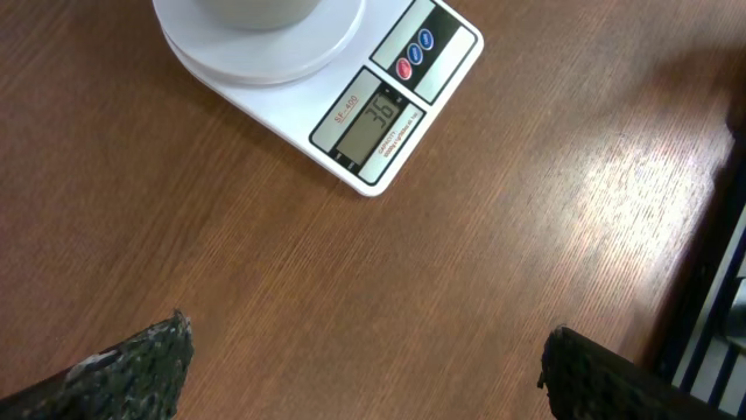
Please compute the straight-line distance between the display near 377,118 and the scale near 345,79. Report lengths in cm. approximately 3.5 centimetres
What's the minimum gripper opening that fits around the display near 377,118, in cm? approximately 2.1 centimetres
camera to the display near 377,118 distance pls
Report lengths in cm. approximately 26.4 centimetres
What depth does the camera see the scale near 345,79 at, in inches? approximately 10.4 inches
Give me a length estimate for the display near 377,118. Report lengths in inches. approximately 2.0 inches
